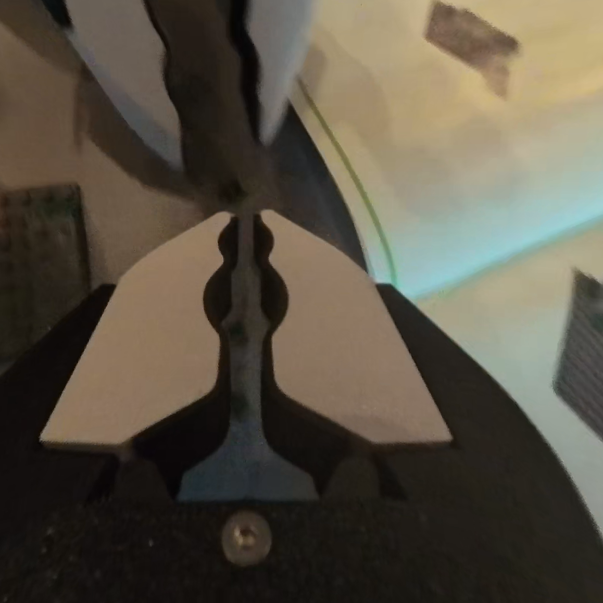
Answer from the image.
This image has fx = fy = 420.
Estimate the distance from the camera to the spot at column 179, row 68. In meters, please.

Somewhere near 0.167 metres.

The spot at column 284, row 143 from the spot at column 438, row 308, distance, in meters?

Best guess: 0.094 metres.

how far away is the spot at column 284, row 143 from the camera in this shot
In meters, please.

Estimated at 0.176 metres.

Tell which is farther away: the spot at column 454, row 219 or the spot at column 323, row 528.

The more distant is the spot at column 454, row 219.

